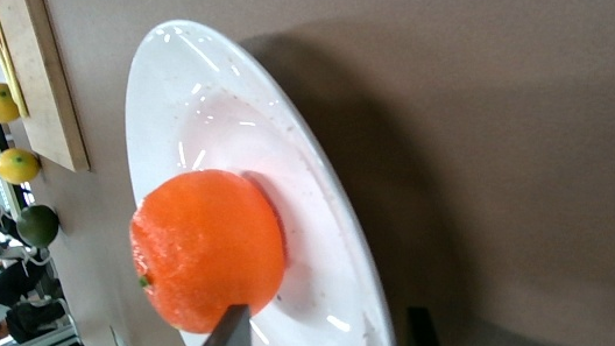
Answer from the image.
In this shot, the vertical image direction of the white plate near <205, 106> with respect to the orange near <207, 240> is up.
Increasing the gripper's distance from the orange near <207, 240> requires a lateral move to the right.
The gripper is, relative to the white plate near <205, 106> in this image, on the right.
